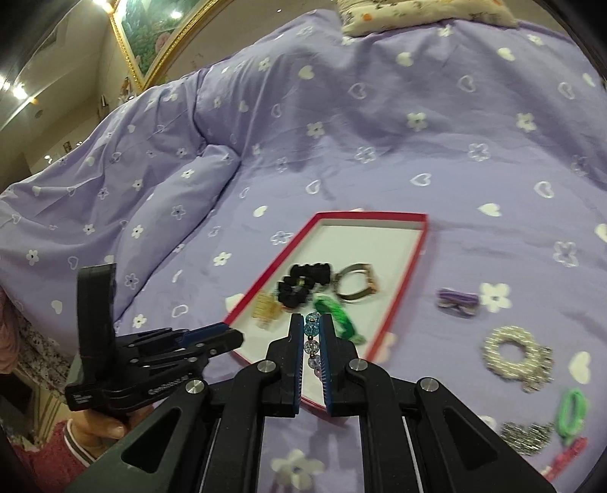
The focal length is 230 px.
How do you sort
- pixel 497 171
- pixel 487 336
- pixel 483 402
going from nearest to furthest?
1. pixel 483 402
2. pixel 487 336
3. pixel 497 171

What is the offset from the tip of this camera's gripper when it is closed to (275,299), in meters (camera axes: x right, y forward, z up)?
(-0.046, 0.192, -0.017)

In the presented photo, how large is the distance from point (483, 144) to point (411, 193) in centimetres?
19.8

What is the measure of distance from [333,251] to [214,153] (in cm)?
61.3

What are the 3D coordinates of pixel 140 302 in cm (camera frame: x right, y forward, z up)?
(-43.5, 48.3, -11.0)

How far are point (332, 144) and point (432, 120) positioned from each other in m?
0.234

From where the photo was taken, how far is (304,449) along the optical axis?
15.9cm

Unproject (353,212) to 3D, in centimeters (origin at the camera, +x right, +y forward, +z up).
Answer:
(7.6, 38.7, 8.1)

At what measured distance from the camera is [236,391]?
6.2 centimetres

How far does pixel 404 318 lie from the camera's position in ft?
0.766

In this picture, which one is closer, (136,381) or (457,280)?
(136,381)

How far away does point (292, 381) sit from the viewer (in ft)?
0.236

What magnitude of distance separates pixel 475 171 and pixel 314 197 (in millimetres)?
334

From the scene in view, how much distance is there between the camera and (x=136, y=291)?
20.35 inches

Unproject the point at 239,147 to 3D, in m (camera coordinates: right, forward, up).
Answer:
(-0.231, 0.699, 0.379)

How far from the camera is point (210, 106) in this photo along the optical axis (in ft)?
2.081

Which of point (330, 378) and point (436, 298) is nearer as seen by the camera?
point (330, 378)

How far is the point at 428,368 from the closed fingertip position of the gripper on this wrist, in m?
0.140

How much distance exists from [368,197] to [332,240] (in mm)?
111

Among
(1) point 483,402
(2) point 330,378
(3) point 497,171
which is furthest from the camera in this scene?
(3) point 497,171

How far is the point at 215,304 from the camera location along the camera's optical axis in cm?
38.2

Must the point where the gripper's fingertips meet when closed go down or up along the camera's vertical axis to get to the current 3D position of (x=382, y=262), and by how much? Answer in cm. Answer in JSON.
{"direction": "up", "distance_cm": 3.4}

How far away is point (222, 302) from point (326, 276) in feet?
0.622

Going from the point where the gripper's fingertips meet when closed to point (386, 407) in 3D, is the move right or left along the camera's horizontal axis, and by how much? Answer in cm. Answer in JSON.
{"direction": "right", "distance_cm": 2.1}

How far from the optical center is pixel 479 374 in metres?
0.152

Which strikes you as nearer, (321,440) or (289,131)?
(321,440)

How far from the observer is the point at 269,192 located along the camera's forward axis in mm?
582
